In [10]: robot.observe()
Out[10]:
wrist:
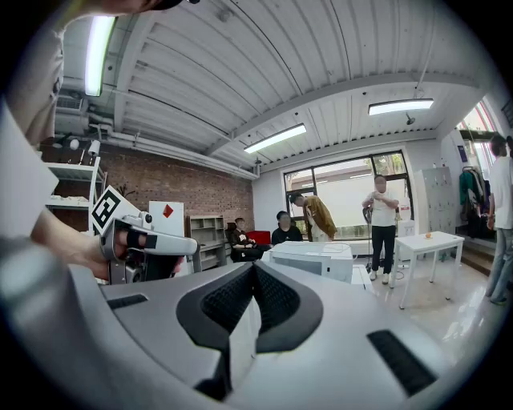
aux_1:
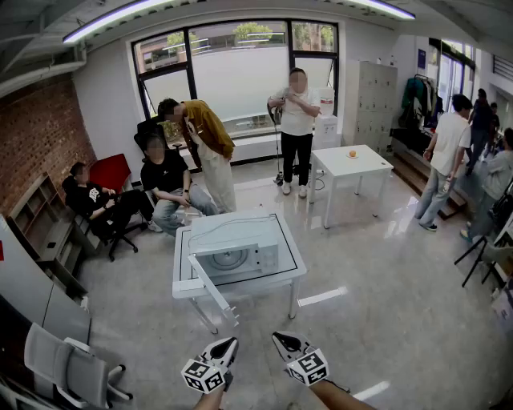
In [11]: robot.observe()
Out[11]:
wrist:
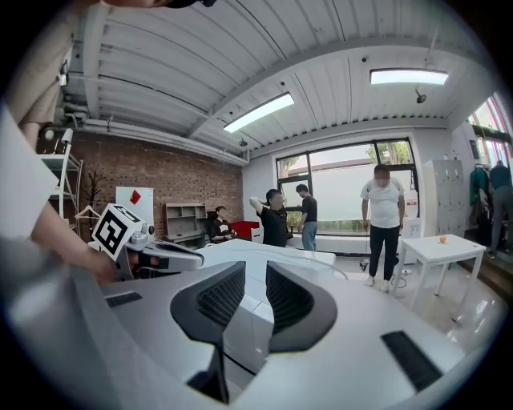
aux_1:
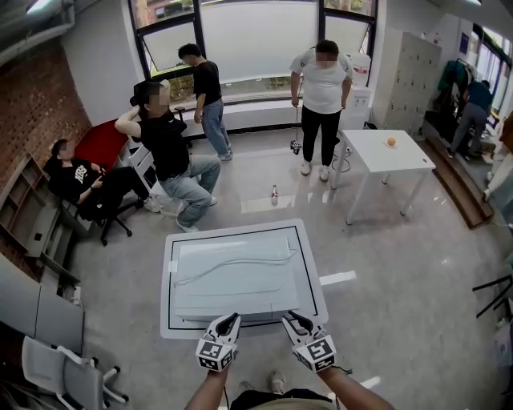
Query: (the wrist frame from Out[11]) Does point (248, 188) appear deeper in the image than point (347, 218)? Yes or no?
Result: Yes
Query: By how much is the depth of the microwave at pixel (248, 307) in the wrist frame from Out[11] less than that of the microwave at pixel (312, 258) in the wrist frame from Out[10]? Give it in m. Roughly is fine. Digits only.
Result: 0.4
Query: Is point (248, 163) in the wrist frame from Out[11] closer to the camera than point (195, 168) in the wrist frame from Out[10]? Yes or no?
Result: No
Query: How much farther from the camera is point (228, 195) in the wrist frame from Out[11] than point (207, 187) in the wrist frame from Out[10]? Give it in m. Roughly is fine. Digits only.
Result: 0.6
